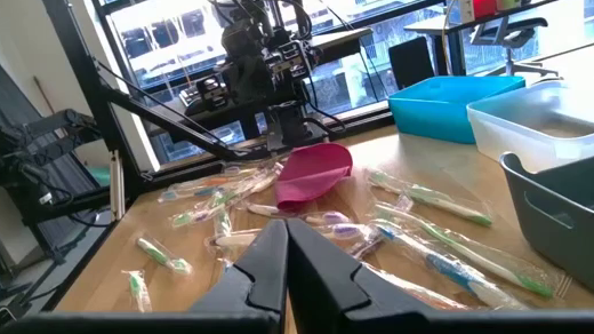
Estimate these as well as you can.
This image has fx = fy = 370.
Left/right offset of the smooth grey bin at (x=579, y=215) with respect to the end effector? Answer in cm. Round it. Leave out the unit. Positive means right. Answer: +20
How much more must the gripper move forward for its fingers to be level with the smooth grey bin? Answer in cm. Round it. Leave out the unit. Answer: 12
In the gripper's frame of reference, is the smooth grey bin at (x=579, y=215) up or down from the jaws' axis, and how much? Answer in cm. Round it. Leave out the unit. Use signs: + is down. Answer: +6
